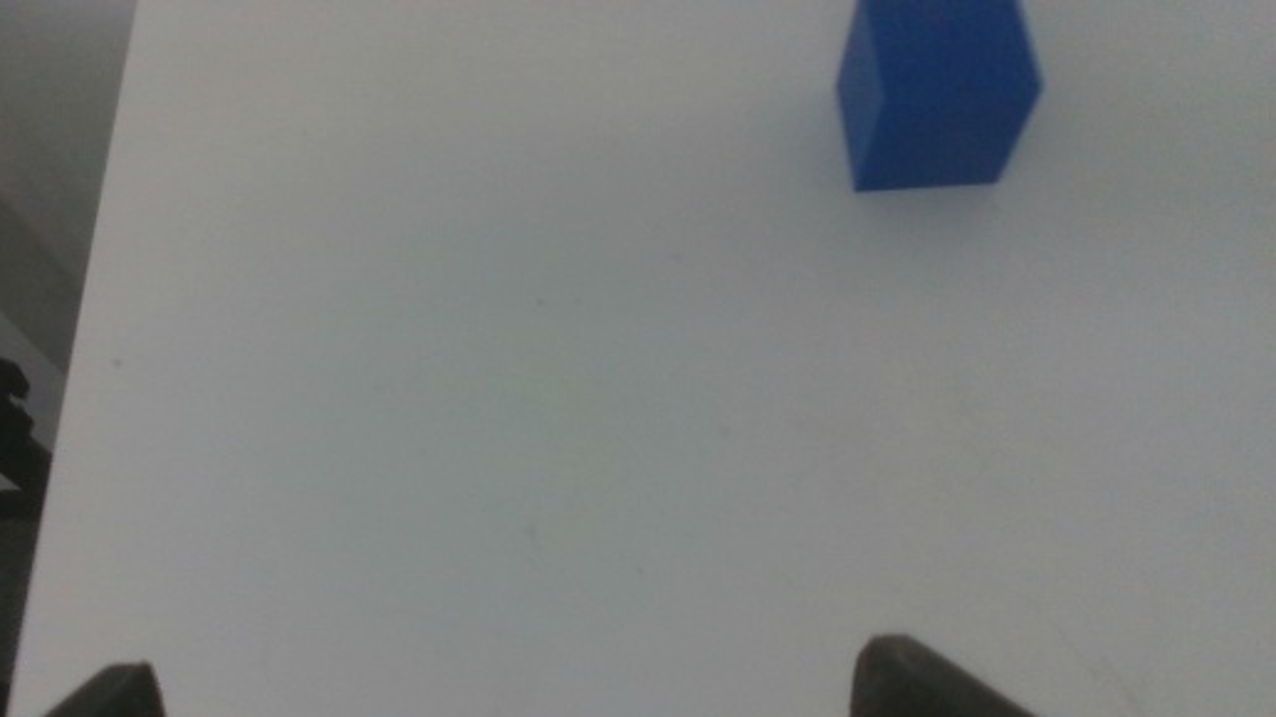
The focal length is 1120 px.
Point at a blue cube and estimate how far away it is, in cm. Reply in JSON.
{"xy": [938, 92], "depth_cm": 36.0}
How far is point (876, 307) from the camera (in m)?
0.39
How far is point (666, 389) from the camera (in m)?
0.39
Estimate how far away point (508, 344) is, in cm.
40.3
